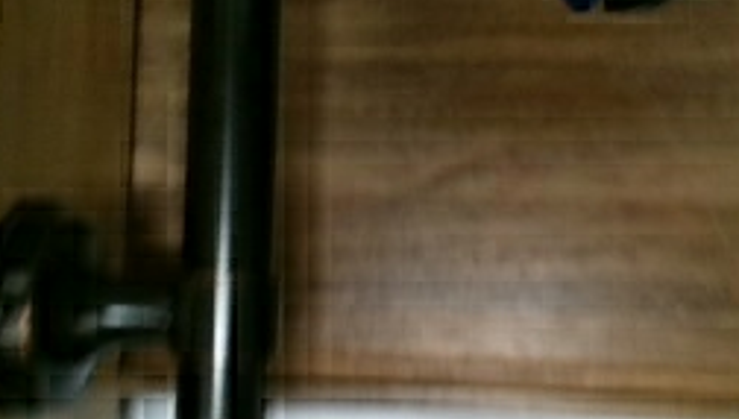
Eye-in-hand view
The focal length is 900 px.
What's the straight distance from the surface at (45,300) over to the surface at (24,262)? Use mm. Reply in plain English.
Approximately 10 millimeters.
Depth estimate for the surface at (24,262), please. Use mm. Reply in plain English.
Around 206 millimeters.
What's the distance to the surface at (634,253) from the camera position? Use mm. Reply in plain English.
Depth: 269 millimeters.
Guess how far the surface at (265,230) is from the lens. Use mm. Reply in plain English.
217 millimeters, roughly.
